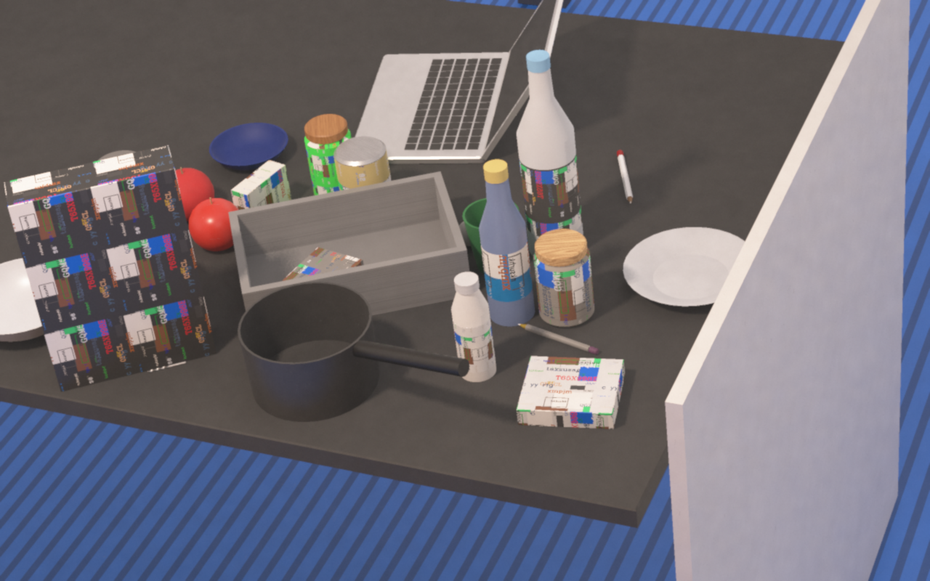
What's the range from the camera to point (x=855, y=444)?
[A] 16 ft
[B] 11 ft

[B] 11 ft

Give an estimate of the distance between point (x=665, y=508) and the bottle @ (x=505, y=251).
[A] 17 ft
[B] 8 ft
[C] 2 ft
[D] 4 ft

[D] 4 ft

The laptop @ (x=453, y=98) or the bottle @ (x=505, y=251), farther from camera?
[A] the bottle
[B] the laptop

[B] the laptop

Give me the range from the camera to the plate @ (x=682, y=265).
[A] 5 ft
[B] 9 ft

[B] 9 ft

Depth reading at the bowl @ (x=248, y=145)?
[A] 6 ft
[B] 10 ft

[B] 10 ft

